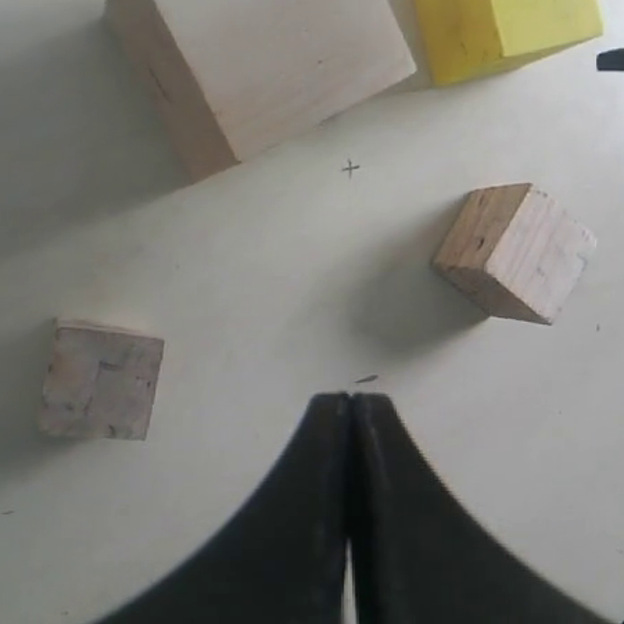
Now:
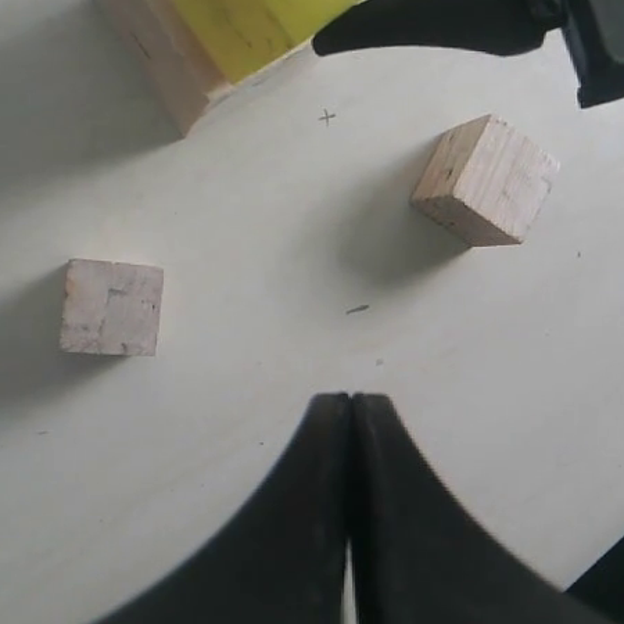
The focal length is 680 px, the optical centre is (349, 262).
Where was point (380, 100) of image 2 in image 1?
[408, 153]
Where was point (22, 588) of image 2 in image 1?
out of view
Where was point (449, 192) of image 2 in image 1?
[481, 265]
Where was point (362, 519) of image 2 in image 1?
on the gripper
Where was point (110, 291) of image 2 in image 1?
[100, 366]
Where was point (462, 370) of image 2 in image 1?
[471, 449]
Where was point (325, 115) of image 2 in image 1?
[348, 166]
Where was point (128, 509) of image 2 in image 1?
[98, 599]
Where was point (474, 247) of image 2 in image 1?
[494, 317]
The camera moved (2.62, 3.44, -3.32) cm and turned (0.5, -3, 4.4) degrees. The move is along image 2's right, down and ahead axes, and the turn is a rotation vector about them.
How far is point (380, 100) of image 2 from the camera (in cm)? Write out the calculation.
Match in image 1: (408, 153)
Lens distortion: small
Corrected for the turn = (408, 153) rotated by (-0.5, 3, -4.4) degrees = (436, 153)
Shift in x = 436 - 380 = 56 px
Pixels from centre = 436 - 349 = 87 px
Depth = (focal length * move right - pixels from centre * move ahead) / shift = (680 * 2.62 - 87 * (-3.32)) / 56 = (1781.6 - (-288.84)) / 56 = 2070.44 / 56 = 37.0 cm
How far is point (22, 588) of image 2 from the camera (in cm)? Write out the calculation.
Match in image 1: out of view, so can't triangulate
Estimated depth: about 31.3 cm
